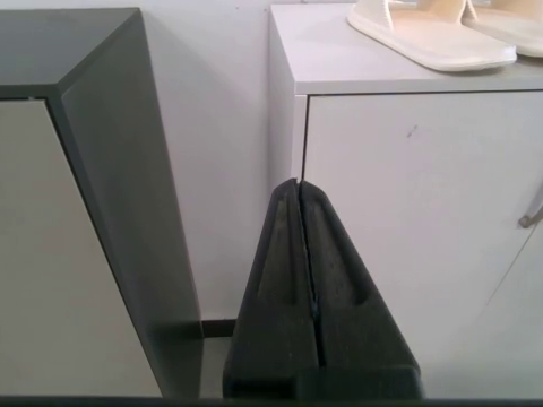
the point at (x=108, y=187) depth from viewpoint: 0.229 meters
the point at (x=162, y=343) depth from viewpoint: 0.361 meters
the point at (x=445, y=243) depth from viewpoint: 0.263 meters
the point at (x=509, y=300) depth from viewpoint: 0.323 meters
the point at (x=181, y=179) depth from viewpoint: 0.433 meters
